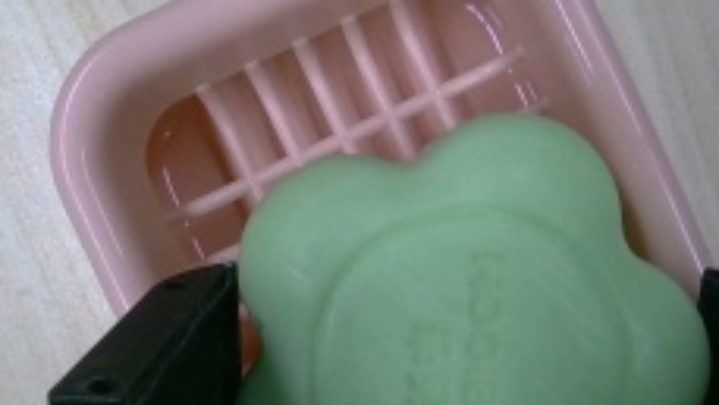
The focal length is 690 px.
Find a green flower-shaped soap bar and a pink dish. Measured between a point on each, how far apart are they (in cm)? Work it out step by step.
Green flower-shaped soap bar: at (478, 375), depth ≈ 6.9 cm
Pink dish: at (416, 26), depth ≈ 11.3 cm
Difference across the image ≈ 5.0 cm
Depth difference = 11.3 - 6.9 = 4.4 cm
Straight-line distance = √(difference across the image² + depth difference²) = √(5.0² + 4.4²) = 6.7 cm
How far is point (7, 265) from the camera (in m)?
0.134
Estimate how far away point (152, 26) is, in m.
0.098
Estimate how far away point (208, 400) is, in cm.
7.8
